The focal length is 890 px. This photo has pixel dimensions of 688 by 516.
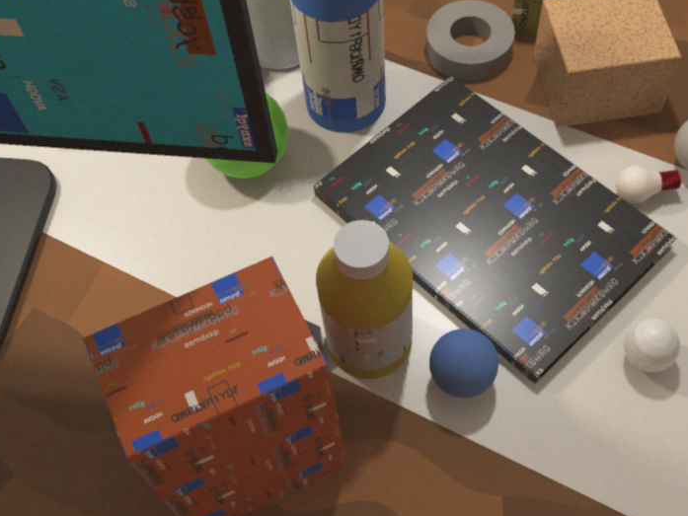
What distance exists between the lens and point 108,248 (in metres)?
0.64

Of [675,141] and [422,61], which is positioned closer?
[675,141]

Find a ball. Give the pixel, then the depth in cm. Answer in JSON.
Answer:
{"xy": [463, 363], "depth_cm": 52.9}

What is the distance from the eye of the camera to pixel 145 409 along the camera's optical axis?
408 mm

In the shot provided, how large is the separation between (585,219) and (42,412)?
382 mm

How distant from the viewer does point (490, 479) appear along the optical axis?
21.04 inches

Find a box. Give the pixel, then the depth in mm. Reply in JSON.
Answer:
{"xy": [605, 55], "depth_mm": 618}

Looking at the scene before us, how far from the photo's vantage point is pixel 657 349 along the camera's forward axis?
53.7 cm

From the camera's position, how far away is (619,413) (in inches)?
21.63

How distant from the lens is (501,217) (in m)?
0.61

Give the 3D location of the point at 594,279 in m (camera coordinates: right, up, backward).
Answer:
(0.165, -0.014, -0.584)

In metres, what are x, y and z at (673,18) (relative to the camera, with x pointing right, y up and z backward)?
(0.264, 0.192, -0.714)

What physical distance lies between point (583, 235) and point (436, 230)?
0.10 metres

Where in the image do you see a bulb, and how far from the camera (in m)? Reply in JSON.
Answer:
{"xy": [645, 183], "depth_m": 0.607}

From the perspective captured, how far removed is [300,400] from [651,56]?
0.36m

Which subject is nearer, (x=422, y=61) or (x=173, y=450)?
(x=173, y=450)

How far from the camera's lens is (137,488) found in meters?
0.55

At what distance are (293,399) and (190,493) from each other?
0.288 ft

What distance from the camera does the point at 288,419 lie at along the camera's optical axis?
44.5 centimetres
